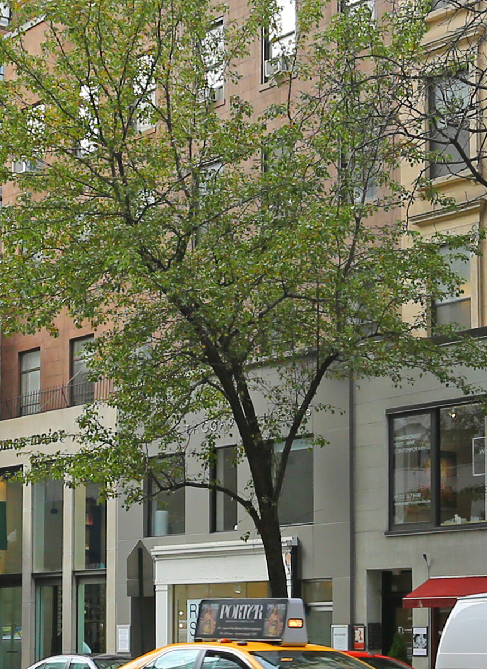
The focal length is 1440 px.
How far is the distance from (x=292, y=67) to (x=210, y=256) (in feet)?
17.5

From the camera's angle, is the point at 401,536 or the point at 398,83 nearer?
the point at 398,83

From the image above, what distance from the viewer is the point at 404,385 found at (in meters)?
27.5

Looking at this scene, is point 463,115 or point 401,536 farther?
point 401,536

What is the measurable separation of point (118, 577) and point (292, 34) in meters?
13.7

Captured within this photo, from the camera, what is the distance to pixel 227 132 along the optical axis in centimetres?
2436

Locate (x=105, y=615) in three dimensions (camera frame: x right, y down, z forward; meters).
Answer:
(-3.41, 6.96, 35.88)

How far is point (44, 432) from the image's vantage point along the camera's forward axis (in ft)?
125

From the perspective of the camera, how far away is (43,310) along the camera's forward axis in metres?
23.5

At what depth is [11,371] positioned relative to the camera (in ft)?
136

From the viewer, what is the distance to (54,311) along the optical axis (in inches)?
921

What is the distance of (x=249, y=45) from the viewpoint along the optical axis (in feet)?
104

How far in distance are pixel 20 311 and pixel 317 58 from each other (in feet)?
21.5

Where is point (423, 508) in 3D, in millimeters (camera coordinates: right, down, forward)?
(3384, 3271, 27354)

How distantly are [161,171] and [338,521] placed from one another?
8.75 meters

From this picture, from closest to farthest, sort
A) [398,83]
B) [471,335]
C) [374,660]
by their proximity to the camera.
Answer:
[374,660] < [398,83] < [471,335]

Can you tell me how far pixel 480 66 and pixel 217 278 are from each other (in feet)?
25.0

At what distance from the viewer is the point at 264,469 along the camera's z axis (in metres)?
23.8

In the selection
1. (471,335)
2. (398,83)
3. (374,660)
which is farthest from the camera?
(471,335)

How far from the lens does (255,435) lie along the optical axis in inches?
940

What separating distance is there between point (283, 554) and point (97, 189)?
928 centimetres

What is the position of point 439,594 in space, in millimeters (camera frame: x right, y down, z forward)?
(3433, 4538, 25440)
